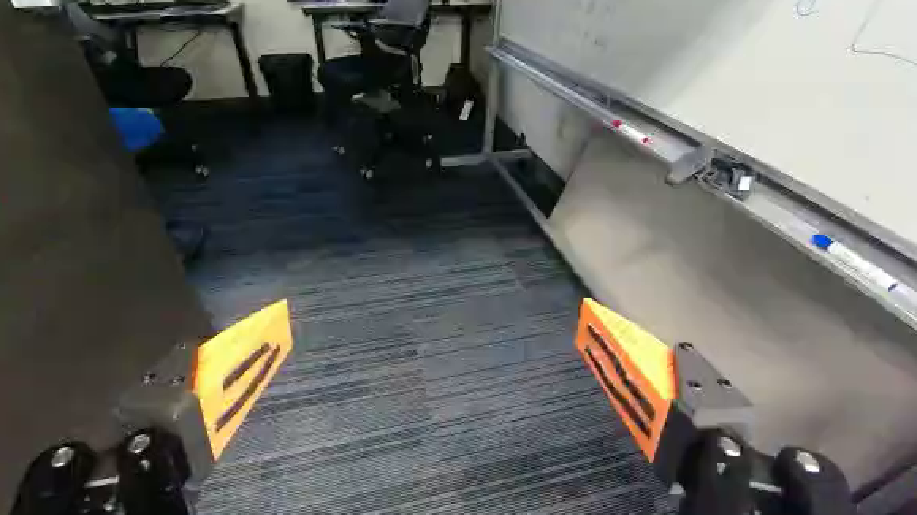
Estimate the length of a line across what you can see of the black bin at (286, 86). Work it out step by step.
True size ~ 41.9 cm
Opposite edges: (286, 54), (286, 113)
Size in pixels = 113 - 54 = 59 px
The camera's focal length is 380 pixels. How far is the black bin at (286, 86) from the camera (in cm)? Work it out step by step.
Depth = focal length * true size / size in pixels = 380 * 41.9 / 59 = 269.9 cm
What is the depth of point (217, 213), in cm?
182.6
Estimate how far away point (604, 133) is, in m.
1.36
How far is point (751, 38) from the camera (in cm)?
67.7
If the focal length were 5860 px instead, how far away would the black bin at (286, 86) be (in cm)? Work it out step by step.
Depth = focal length * true size / size in pixels = 5860 * 41.9 / 59 = 4161.6 cm
